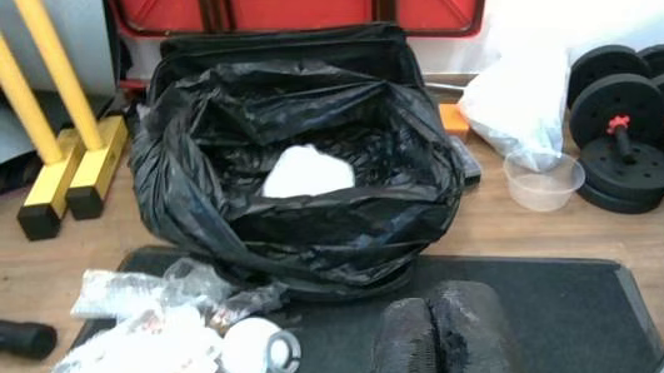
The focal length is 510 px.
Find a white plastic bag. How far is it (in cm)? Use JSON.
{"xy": [515, 102], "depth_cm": 113.6}
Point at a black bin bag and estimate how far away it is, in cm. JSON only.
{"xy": [213, 137], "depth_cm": 85.7}
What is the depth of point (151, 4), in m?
1.112
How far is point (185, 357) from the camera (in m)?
0.673
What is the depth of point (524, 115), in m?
1.127
